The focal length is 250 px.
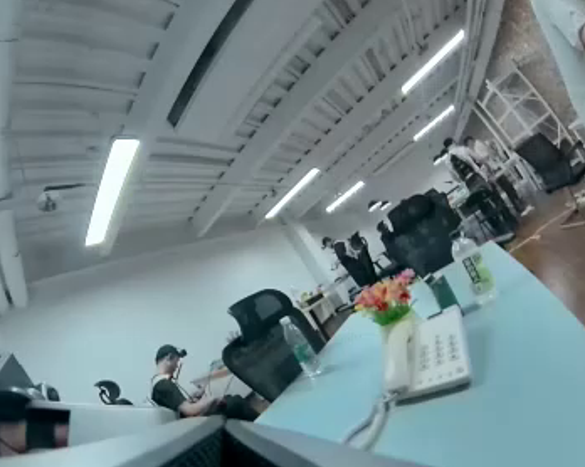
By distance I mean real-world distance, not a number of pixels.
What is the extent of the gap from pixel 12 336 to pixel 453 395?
3312mm

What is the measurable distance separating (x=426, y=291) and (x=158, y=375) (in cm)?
187.1

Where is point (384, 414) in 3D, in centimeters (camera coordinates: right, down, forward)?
(18.7, 31.8, 39.9)

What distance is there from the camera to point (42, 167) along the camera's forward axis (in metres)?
1.54

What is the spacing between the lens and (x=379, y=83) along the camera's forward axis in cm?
395.4

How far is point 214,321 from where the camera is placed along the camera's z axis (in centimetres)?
315.9

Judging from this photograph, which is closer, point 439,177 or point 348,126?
point 348,126

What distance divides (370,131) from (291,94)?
258.9 cm

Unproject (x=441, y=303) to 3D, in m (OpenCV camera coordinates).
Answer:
(0.393, 0.163, 0.631)

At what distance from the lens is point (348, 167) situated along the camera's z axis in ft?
17.37

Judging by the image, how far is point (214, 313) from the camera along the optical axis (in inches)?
127.56

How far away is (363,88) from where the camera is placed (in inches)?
155.28

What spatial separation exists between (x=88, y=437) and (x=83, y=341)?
9.672 ft

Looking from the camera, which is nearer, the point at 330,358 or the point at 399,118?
the point at 330,358

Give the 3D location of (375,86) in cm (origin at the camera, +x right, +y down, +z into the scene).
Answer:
(136.8, -232.5, 398.8)

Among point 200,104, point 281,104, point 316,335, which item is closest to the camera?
point 316,335

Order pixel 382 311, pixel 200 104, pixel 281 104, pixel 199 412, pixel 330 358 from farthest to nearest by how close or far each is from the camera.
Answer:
pixel 281 104, pixel 200 104, pixel 199 412, pixel 330 358, pixel 382 311

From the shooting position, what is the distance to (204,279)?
3475 mm

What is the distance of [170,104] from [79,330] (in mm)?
2446

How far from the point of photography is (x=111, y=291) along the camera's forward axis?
8.120 feet

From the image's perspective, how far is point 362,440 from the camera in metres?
0.36

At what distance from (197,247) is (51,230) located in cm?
210.5

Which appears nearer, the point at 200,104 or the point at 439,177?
the point at 200,104
